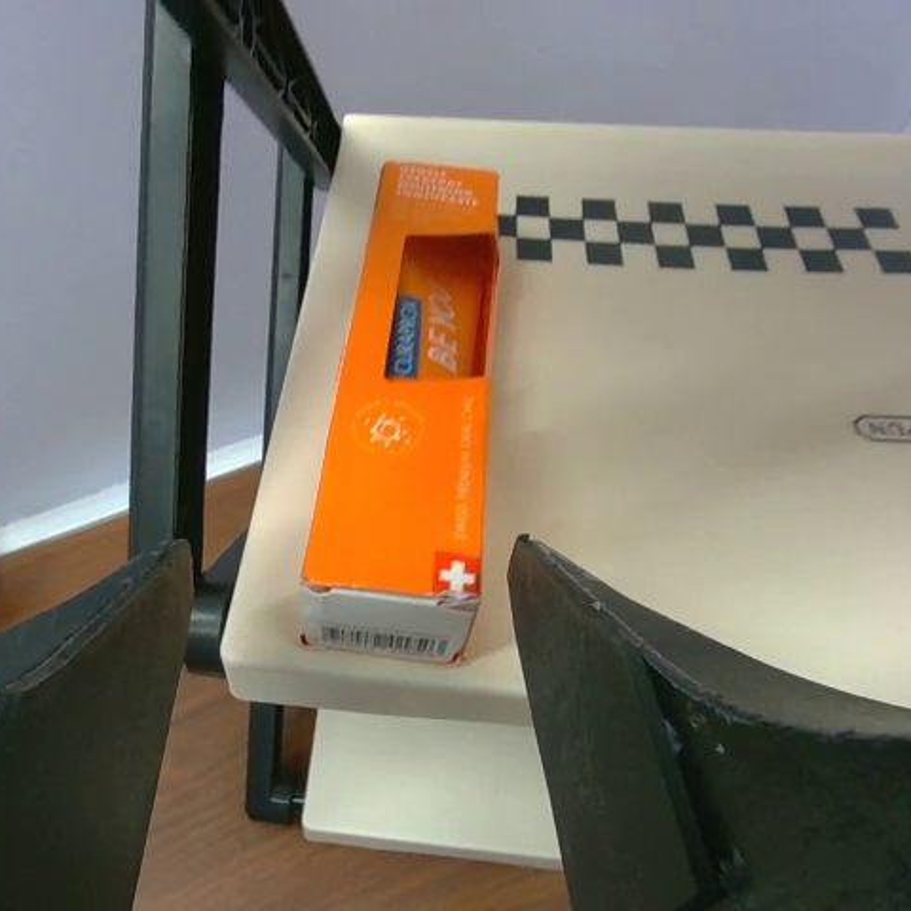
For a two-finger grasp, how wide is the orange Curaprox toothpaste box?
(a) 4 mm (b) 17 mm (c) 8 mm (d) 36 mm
d
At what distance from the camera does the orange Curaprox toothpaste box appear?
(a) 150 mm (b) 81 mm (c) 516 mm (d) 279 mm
a
